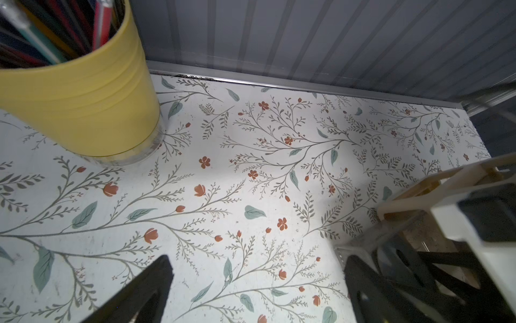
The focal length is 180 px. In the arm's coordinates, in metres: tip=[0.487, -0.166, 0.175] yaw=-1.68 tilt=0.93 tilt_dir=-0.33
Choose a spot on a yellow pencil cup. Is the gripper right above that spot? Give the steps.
Yellow pencil cup: at (86, 100)
Going straight down, the gripper lands at: (224, 255)
Offset right in the picture: about -0.117 m
Offset up in the picture: about 0.095 m
Picture right, in the arm's axes = (cos(yaw), sin(yaw)) = (cos(-1.68), sin(-1.68)) = (-0.109, -0.994)
Picture up, in the arm's axes = (-sin(yaw), cos(yaw)) = (0.994, -0.109)
Move = offset right * picture right + offset up * picture up = -0.117 * (-0.109, -0.994) + 0.095 * (0.994, -0.109) = (0.107, 0.106) m
New position = tip + move = (0.487, -0.166) + (0.107, 0.106) = (0.594, -0.060) m
Distance to move = sqrt(0.107^2 + 0.106^2) = 0.151 m
Lined up (within 0.02 m)? 0.151 >= 0.02, so no
